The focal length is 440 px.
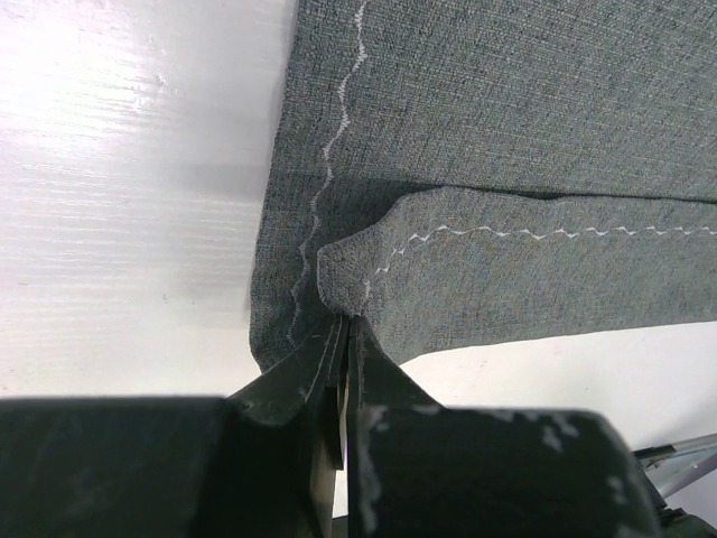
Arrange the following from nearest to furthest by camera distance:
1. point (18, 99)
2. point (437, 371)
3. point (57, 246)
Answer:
point (18, 99), point (57, 246), point (437, 371)

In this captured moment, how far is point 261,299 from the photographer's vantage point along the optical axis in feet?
0.64

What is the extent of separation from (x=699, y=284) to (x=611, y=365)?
0.323ft

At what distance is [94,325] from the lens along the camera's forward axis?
0.18 meters

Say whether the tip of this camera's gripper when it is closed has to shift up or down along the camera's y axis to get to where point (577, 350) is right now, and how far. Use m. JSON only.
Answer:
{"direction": "down", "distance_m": 0.041}

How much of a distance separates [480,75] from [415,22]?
0.110ft

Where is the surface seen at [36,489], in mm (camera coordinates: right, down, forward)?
(-22, 15, 30)

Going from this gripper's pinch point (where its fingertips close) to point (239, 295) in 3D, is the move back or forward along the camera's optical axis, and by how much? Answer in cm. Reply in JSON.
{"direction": "forward", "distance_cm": 4.2}

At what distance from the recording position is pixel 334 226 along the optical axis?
182 millimetres

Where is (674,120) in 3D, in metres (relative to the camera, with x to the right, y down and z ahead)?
(0.143, -0.070, 0.198)

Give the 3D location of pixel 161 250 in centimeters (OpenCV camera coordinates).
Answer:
(-7.6, -0.9, 16.4)

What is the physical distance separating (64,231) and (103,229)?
1.2cm

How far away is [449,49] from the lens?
0.15 m

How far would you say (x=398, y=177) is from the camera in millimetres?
176

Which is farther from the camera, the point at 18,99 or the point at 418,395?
the point at 18,99

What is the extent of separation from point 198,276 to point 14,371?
0.302 feet

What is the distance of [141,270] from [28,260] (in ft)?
0.12

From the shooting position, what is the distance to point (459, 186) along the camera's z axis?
19.0 cm

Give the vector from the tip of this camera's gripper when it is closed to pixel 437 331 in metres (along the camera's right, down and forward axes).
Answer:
(0.047, 0.017, 0.101)

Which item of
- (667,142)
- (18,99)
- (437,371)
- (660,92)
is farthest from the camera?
(437,371)

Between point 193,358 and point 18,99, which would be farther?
point 193,358

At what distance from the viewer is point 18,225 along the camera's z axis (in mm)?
142

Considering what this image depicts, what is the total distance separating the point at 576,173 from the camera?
0.20m

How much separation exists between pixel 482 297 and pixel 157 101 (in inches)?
7.18

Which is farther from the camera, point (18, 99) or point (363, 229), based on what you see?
point (363, 229)

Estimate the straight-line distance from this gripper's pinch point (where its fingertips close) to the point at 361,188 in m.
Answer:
0.06

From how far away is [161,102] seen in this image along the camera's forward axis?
0.13 m
